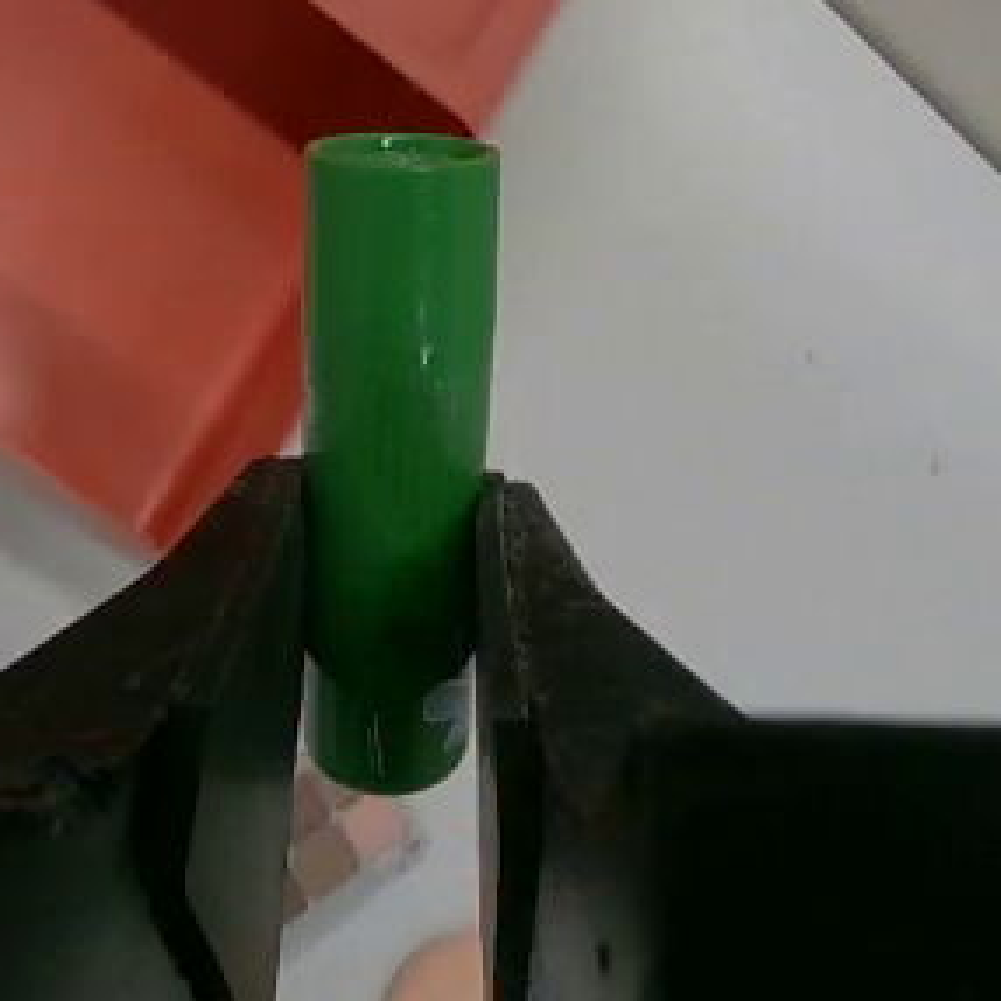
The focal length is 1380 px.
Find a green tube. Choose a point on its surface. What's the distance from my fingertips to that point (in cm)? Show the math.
Where the fingertips would meet: at (391, 503), depth ≈ 14.9 cm
Green tube: at (404, 204), depth ≈ 12.5 cm
Forward = object depth − fingertip depth = 12.5 − 14.9 = -2.4 cm
Right of the fingertips ≈ 0.2 cm
Down from the fingertips ≈ -3.0 cm
Total distance = √(forward² + right² + down²) = √((-2.4)² + 0.2² + (-3.0)²) = 3.8 cm
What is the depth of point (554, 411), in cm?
52.6
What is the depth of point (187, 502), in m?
0.301
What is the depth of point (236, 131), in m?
0.324
